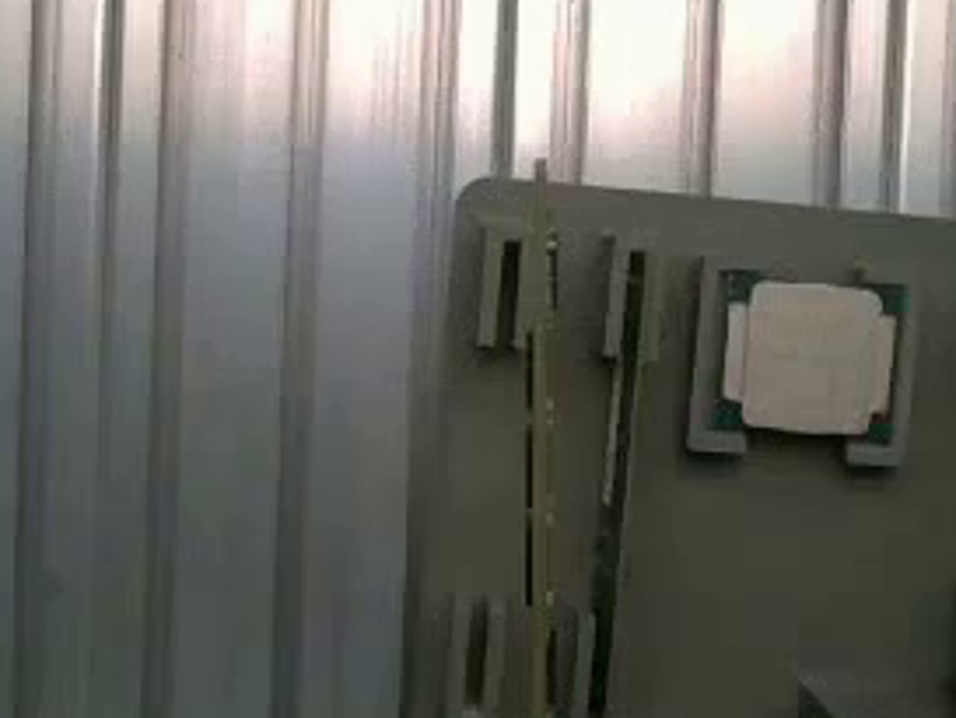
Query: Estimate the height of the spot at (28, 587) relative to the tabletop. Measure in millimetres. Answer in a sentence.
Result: Relative to the tabletop, the height of the spot at (28, 587) is 0 mm.
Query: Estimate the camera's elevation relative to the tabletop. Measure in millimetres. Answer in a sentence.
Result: The camera is 413 mm above the tabletop.
